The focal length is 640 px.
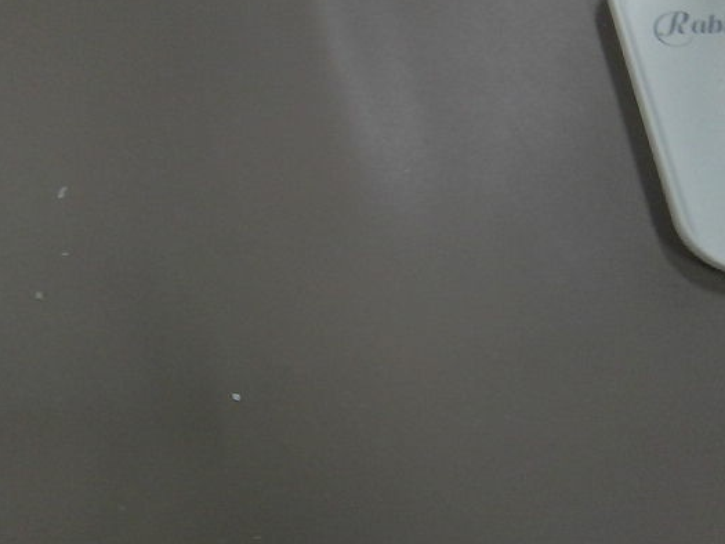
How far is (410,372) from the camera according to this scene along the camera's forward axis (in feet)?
1.068

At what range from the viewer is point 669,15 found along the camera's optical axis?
416 mm

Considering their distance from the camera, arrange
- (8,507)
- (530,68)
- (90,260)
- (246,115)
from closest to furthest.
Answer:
(8,507)
(90,260)
(246,115)
(530,68)

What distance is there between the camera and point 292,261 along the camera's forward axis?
343 mm

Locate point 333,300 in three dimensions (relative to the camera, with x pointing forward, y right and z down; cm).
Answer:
(33.6, -1.5, 1.5)

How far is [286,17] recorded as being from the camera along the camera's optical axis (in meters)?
0.399

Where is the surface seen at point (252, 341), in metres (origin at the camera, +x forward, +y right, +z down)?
(0.326, -0.056, 0.036)

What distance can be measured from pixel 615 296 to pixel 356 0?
0.238 meters

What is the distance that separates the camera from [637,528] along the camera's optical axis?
0.306 meters

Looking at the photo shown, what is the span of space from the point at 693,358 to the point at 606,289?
2.20 inches

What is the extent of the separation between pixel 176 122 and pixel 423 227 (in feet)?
0.504

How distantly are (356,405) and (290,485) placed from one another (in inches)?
1.95

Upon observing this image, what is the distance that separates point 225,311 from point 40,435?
0.105 meters

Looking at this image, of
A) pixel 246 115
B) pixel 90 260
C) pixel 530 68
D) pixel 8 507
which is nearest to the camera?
pixel 8 507

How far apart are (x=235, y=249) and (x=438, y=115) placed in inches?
5.63

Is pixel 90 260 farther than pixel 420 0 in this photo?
No

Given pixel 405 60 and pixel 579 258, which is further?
pixel 405 60

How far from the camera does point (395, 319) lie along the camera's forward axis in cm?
33.5

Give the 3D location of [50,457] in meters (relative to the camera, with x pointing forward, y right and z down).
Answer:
(0.300, -0.148, 0.088)

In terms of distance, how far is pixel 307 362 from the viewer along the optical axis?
32.4cm

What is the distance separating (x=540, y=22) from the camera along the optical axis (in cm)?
41.0

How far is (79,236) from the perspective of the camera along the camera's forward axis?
1.114ft

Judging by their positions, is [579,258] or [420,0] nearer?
[579,258]
